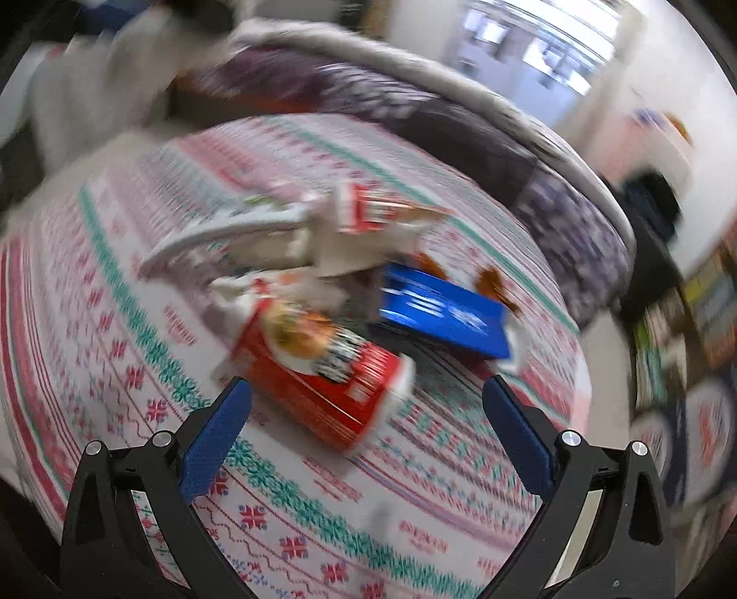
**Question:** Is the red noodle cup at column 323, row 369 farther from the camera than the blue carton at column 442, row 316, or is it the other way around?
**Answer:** The blue carton.

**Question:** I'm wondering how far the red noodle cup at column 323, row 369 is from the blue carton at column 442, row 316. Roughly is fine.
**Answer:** Roughly 10 centimeters.

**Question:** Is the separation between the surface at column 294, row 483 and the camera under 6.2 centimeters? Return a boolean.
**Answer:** False

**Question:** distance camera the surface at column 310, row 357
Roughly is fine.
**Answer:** Roughly 14 centimeters.

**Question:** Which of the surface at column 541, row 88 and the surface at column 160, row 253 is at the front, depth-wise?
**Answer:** The surface at column 160, row 253.

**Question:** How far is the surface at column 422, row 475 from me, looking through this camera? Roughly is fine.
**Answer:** Roughly 16 centimeters.

